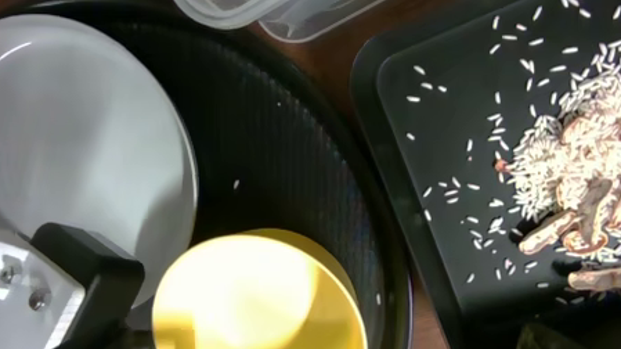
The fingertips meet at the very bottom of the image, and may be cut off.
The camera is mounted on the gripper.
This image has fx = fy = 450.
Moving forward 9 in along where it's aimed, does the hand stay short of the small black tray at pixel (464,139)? no
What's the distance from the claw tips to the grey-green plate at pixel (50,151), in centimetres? roughly 26.9 cm
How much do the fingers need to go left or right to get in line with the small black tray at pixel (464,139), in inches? right: 3.0 in
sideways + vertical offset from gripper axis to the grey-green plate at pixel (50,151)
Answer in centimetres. left: 17.8 cm, down: 3.4 cm
